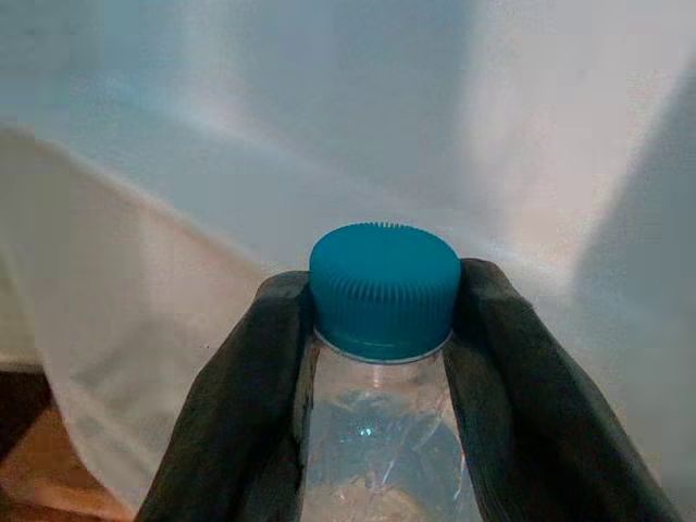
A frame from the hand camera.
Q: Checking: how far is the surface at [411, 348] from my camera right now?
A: Roughly 8.0cm from the viewpoint.
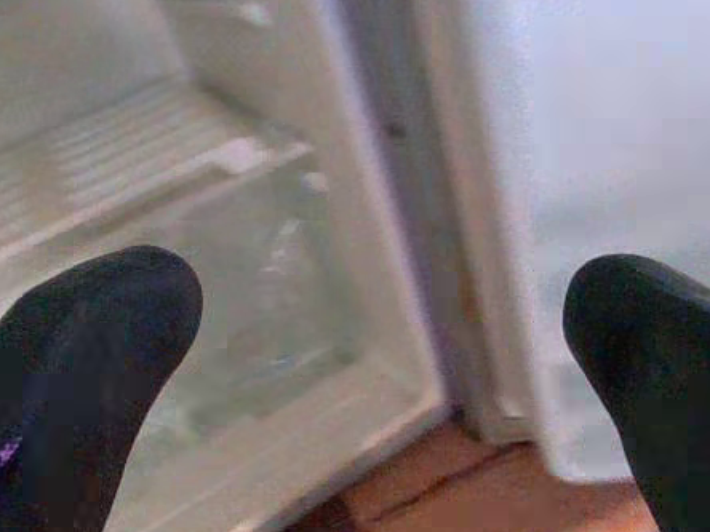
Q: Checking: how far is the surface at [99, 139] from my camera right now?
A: Roughly 56.2cm from the viewpoint.
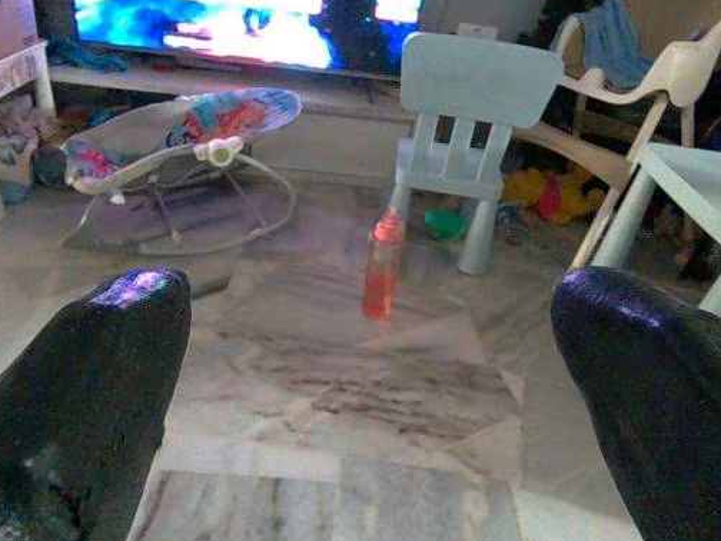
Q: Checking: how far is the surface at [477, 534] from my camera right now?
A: Roughly 99.1cm from the viewpoint.
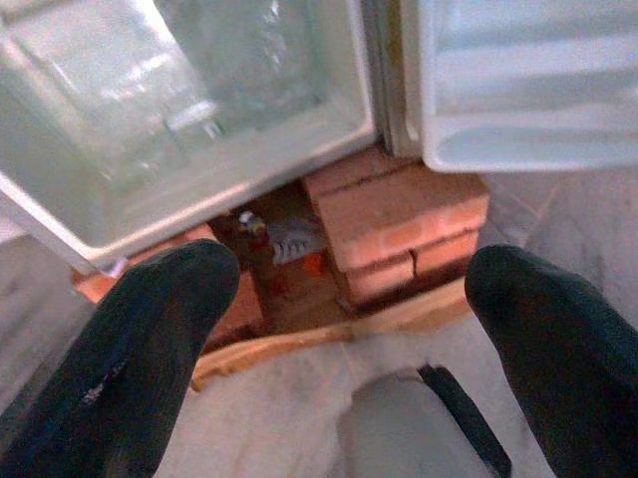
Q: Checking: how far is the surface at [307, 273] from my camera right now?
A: Roughly 74.3cm from the viewpoint.
